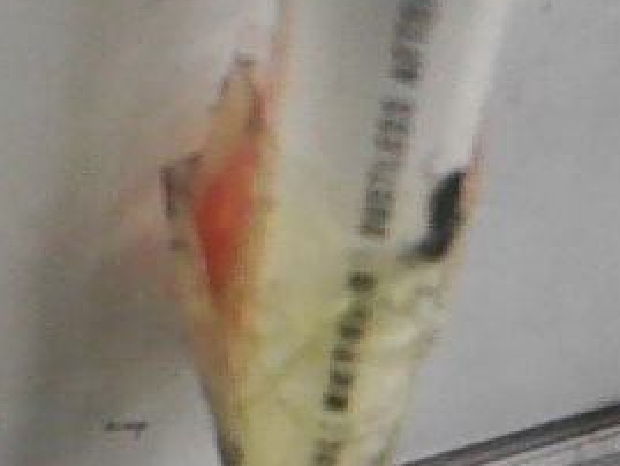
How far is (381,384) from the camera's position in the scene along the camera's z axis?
8.5 centimetres

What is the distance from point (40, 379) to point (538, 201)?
62mm

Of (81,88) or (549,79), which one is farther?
(549,79)

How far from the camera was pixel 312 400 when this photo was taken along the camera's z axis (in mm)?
85

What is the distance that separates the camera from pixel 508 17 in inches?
4.21

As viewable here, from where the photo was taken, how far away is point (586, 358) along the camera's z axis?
0.178 m

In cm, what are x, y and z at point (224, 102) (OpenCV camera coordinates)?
(-0.7, -1.1, 9.3)

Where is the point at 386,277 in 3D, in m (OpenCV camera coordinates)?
(0.005, 0.003, 0.079)

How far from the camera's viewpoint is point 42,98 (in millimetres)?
85

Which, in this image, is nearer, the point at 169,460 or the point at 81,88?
the point at 81,88

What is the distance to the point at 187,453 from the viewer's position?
0.438 ft

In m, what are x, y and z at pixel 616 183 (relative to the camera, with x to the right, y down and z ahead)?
(0.038, -0.006, 0.141)

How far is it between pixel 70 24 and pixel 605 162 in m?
0.076

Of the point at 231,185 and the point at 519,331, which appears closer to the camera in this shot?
the point at 231,185

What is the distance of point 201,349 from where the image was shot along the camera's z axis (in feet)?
0.300

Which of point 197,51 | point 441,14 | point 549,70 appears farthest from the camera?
point 549,70

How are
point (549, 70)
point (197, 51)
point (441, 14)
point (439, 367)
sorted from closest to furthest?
1. point (441, 14)
2. point (197, 51)
3. point (549, 70)
4. point (439, 367)

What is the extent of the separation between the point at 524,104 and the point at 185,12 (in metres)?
0.045

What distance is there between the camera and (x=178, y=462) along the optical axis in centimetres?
13.4

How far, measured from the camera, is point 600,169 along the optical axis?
5.37 inches

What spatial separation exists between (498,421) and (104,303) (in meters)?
0.091
